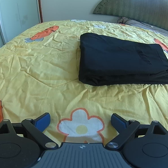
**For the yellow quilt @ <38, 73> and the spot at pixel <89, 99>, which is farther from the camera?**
the yellow quilt @ <38, 73>

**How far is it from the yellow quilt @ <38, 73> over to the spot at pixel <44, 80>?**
31 mm

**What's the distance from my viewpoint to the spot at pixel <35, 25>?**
588 mm

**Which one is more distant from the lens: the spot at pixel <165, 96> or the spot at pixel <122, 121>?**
the spot at pixel <165, 96>

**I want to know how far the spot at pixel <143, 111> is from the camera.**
158 mm

